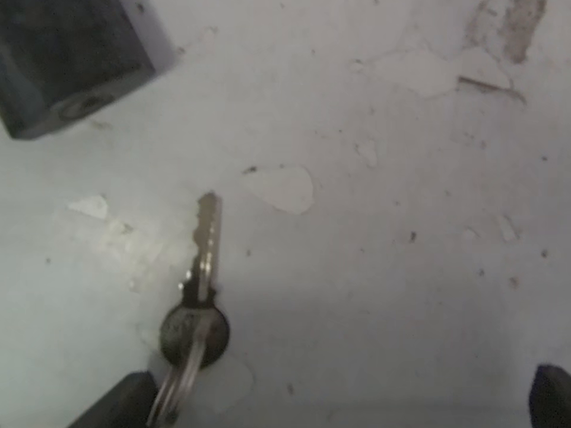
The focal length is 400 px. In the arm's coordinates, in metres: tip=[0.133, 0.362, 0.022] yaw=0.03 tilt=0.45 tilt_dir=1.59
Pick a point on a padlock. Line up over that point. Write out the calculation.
Padlock: at (50, 38)
Where the gripper would land: (337, 374)
Gap right in the image ≈ -0.059 m
Gap up in the image ≈ 0.075 m
Image right, in the arm's axes = (cos(yaw), sin(yaw)) = (cos(0.03), sin(0.03)) = (1.000, 0.030)
Image up, in the arm's axes = (-sin(yaw), cos(yaw)) = (-0.030, 1.000)
Move = gap right × image right + gap up × image up = -0.059 × (1.000, 0.030) + 0.075 × (-0.030, 1.000) = (-0.061, 0.073) m
Goal = tip + move = (0.133, 0.362) + (-0.061, 0.073) = (0.072, 0.435) m
Length of the move = √((-0.061)² + 0.073²) = 0.095 m
Lined up to begin with (within 0.02 m)? 0.095 ≥ 0.02, so no
